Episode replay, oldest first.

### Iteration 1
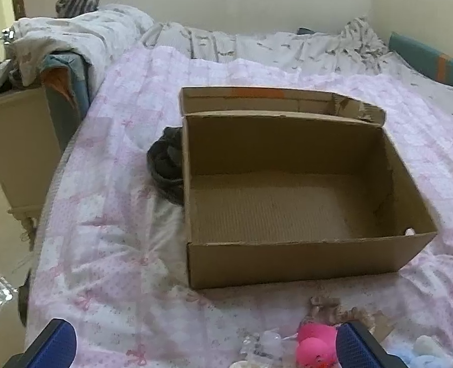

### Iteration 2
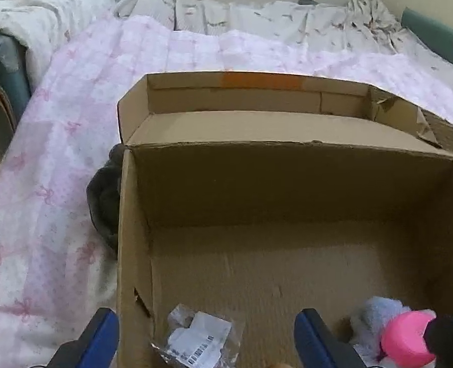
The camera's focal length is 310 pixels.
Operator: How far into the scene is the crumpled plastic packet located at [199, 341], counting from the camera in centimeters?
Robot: Approximately 20.0 centimeters.
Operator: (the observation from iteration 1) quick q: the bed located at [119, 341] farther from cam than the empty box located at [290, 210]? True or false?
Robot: false
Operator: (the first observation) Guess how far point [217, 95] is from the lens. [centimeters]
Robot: Roughly 54.5 centimeters from the viewpoint.
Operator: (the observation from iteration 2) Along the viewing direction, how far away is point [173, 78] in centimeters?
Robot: Looks like 34.4 centimeters.
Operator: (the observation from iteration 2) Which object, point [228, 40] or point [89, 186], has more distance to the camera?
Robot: My answer is point [228, 40].
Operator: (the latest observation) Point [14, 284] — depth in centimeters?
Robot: It's 23.1 centimeters away.
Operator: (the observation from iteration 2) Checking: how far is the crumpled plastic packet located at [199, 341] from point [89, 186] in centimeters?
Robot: Somewhere around 18.0 centimeters.
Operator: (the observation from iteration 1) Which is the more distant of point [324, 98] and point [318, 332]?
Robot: point [324, 98]
